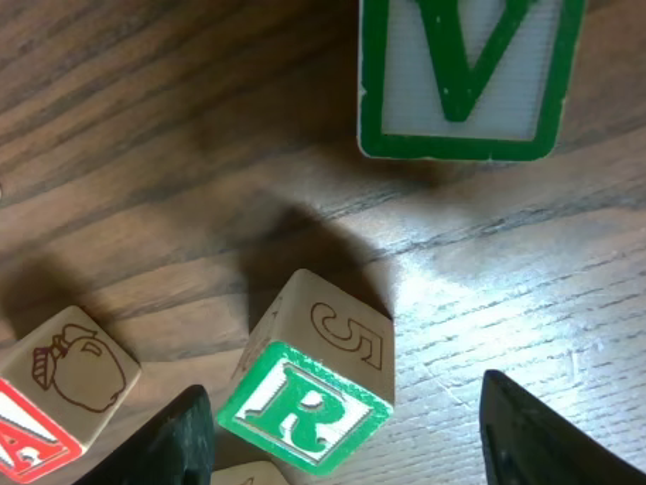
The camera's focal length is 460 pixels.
> If the photo were flipped upside down, which of the block near x=30, y=416 or the green-faced cube near x=467, y=61 would end up nearer the bottom edge?
[1] the block
[2] the green-faced cube
2
> Ranked by vertical place in the image, with rank 1 nearest the top edge, which of the green-faced cube near x=467, y=61 or the block near x=30, y=416 has the higher-numbered rank?
[1] the green-faced cube
[2] the block
2
> Suppose a robot must pull the block near x=30, y=416, not push it, so it ends up further off-centre in the image. Which side of the block near x=30, y=416 should the gripper hold, right or left?
[1] left
[2] right
1
> If the gripper traveled in a straight line from the camera to each object, which trip would be longer, the green-faced cube near x=467, y=61 or the block near x=30, y=416?
[1] the block
[2] the green-faced cube
1
> Sweeping right in the camera image, does the gripper travel toward or away from the block near x=30, y=416?
[1] away from
[2] toward
1
> Suppose a laser rangefinder on the camera measures both. Which reflection returns sooner, the green-faced cube near x=467, y=61 or the block near x=30, y=416?
[1] the green-faced cube
[2] the block
1
